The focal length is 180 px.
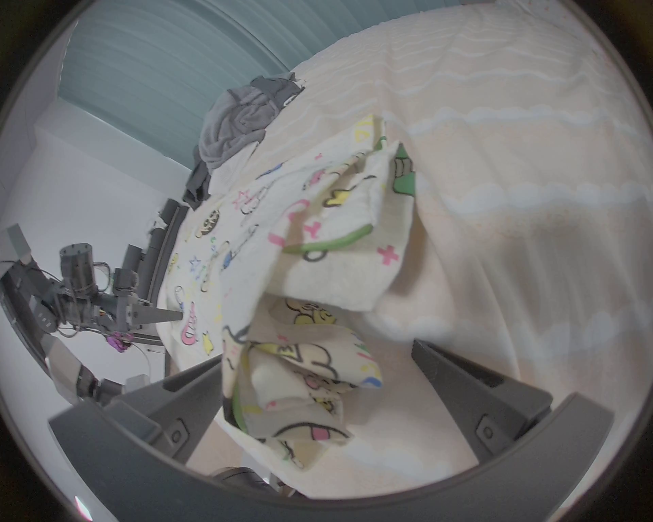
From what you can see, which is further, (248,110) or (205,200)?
(205,200)

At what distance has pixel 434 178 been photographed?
0.088 meters

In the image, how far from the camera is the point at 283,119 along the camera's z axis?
30.0 cm

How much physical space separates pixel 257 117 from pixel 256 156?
0.160 meters

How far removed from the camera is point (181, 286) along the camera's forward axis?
184 millimetres

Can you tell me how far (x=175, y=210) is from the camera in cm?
158.1

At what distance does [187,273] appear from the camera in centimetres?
18.1

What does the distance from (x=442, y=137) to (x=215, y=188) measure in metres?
0.395

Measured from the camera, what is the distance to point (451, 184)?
0.083 meters

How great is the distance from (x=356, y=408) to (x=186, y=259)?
23.6cm

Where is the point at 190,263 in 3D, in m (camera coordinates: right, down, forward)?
(-0.164, 0.001, 0.180)

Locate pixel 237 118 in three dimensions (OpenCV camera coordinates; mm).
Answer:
(-213, -347, 319)

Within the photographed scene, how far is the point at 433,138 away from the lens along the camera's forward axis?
0.093 meters

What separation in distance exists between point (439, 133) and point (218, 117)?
457mm

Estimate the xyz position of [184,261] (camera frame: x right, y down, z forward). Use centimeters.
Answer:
(-18.2, -0.1, 18.9)

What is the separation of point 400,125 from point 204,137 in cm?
42.3

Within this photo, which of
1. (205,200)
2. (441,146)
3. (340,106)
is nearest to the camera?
(441,146)

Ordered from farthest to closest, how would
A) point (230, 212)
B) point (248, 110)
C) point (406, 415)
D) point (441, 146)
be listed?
point (248, 110) > point (230, 212) > point (441, 146) > point (406, 415)

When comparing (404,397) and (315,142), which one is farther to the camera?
(315,142)

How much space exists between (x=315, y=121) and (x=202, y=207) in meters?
0.431

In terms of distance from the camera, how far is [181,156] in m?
1.505

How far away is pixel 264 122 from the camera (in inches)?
13.84

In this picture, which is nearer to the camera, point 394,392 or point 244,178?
point 394,392
